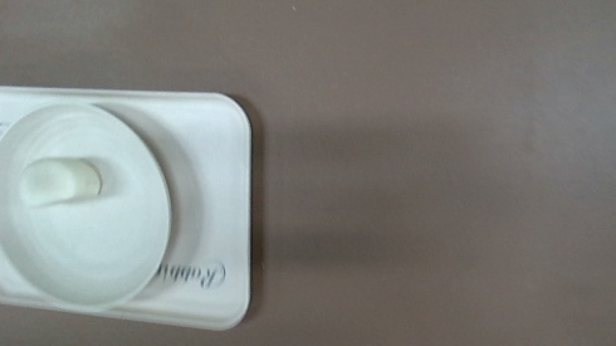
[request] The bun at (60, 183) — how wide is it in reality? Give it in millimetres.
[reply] 40 millimetres
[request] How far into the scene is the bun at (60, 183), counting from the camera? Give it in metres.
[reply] 0.440 metres
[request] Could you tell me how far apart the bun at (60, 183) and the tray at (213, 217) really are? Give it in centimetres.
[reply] 13.8 centimetres
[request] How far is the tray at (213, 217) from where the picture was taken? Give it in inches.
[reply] 18.1 inches
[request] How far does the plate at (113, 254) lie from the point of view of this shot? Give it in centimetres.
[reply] 48.6 centimetres
